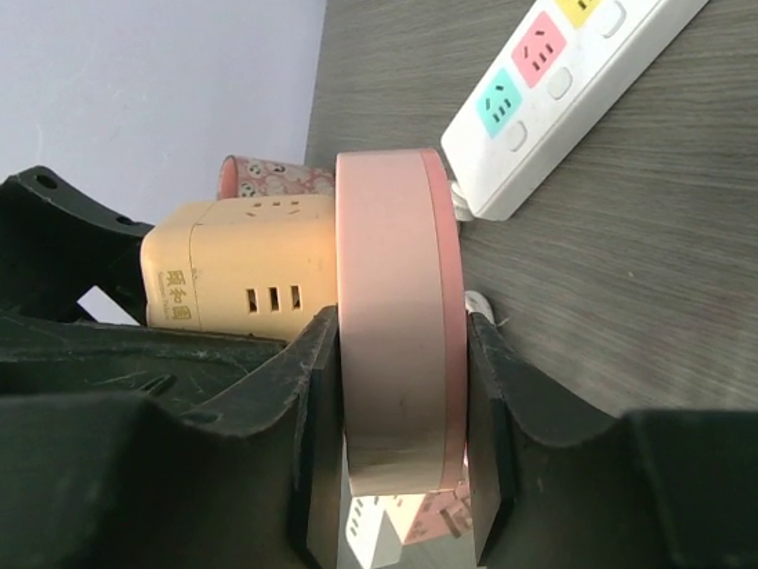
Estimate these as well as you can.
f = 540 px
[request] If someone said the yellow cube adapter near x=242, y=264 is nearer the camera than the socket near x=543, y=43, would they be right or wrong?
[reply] right
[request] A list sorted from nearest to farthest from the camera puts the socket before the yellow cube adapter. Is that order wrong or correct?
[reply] wrong
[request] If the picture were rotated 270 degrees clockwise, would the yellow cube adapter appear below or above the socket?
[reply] below
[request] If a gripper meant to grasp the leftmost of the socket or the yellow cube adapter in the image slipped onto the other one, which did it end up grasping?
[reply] the socket
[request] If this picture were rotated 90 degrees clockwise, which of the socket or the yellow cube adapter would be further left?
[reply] the yellow cube adapter
